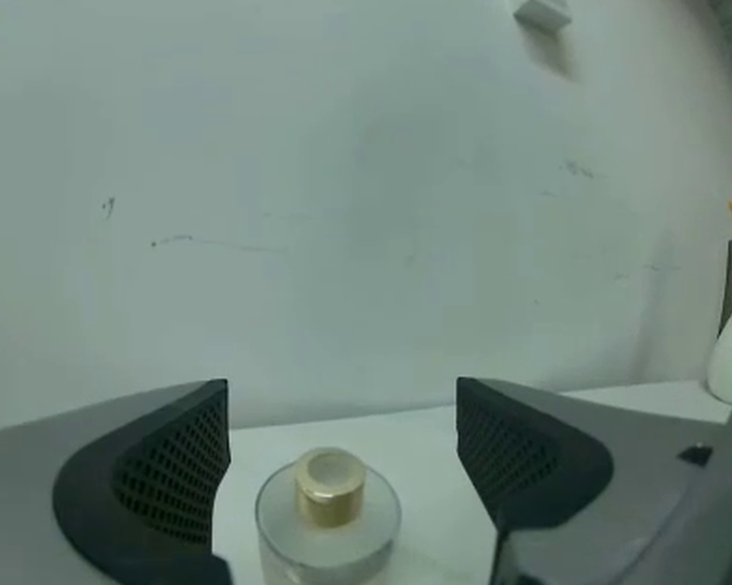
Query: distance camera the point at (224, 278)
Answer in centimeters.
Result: About 25.3 centimeters
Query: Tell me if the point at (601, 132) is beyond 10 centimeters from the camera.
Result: Yes
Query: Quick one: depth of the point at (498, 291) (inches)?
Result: About 12.7 inches
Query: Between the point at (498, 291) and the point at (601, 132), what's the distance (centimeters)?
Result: About 32.5 centimeters
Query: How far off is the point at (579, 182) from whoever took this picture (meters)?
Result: About 0.329 meters
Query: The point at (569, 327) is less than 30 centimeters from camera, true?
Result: No
